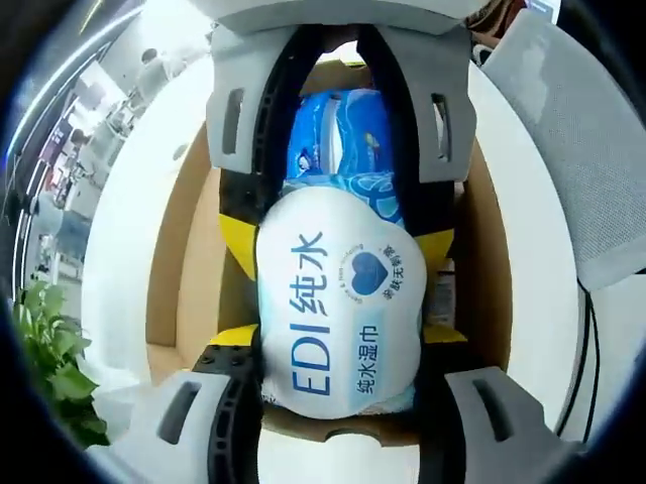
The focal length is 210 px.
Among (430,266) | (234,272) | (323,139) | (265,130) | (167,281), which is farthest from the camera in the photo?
(167,281)

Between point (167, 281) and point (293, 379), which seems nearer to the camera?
point (293, 379)

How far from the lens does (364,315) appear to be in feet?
0.267

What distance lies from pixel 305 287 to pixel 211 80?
0.658 m

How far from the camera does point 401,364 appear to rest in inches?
2.96

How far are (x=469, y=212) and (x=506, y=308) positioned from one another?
72mm

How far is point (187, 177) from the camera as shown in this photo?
22.3cm

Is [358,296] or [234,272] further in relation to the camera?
[234,272]

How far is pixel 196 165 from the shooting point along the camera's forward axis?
23.4cm

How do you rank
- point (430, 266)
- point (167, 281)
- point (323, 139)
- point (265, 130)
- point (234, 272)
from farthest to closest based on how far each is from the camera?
1. point (167, 281)
2. point (323, 139)
3. point (234, 272)
4. point (430, 266)
5. point (265, 130)

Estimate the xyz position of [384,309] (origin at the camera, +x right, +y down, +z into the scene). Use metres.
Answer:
(0.021, 0.030, 0.081)

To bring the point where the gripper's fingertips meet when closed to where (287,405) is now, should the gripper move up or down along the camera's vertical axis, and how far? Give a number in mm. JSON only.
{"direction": "down", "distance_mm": 31}

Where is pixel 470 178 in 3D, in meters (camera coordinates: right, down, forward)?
(0.095, -0.038, 0.121)

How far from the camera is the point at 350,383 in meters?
0.075

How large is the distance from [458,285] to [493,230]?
0.059 meters

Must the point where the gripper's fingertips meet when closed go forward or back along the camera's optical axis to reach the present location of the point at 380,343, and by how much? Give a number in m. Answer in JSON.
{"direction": "back", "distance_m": 0.046}

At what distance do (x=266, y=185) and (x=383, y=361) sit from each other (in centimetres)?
8.8

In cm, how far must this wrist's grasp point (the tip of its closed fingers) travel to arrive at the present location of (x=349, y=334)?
4.6

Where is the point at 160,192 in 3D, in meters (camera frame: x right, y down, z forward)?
(-0.305, -0.075, 0.286)

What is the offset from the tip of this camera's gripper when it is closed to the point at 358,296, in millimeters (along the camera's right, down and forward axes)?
(13, -25, -41)

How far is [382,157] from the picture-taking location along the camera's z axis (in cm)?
15.9

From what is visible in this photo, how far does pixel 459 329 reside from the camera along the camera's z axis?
0.409ft

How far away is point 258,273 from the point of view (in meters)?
0.097

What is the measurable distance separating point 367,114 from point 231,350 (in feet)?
0.661

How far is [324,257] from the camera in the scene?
88 millimetres

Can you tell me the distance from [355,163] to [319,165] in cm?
2.7

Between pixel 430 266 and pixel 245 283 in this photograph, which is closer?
pixel 430 266
